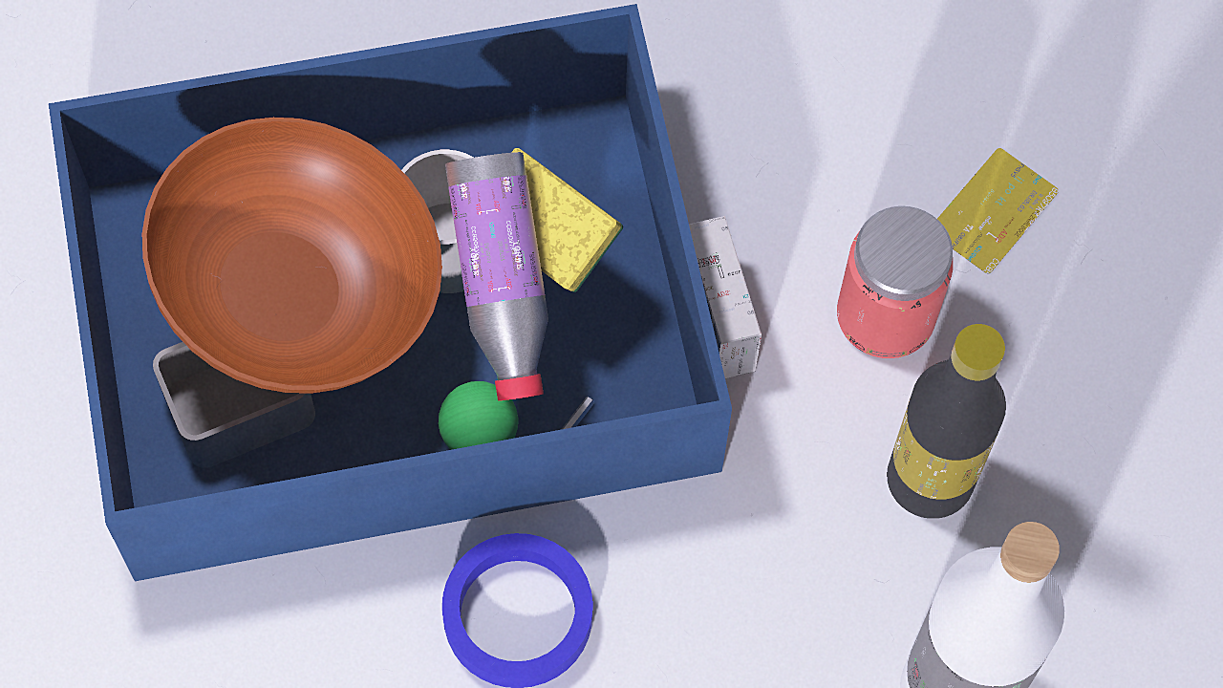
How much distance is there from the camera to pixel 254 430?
1.758 m

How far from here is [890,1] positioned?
6.335 feet

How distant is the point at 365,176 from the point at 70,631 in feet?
1.176

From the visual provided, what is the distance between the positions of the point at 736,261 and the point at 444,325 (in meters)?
0.210

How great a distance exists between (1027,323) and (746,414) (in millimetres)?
209

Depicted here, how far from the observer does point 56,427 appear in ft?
5.884

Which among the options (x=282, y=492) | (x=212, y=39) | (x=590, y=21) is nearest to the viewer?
(x=282, y=492)

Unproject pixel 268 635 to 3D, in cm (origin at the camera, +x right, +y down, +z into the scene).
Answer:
(-22.6, 19.3, 174.0)

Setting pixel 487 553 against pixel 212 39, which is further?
pixel 212 39

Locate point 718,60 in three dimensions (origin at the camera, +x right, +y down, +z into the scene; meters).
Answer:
(0.078, -0.205, 1.910)

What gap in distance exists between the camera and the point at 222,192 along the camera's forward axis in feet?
5.733

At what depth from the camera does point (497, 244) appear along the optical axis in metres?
1.684

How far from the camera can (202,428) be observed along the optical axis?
1788mm

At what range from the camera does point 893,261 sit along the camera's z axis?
5.668 ft

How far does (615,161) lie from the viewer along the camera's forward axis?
187.4 cm

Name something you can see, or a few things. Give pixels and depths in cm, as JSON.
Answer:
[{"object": "bottle", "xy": [950, 427], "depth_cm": 163.9}, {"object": "box", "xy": [726, 296], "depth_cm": 176.5}]

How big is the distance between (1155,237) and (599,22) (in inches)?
16.68

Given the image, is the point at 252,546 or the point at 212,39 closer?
the point at 252,546
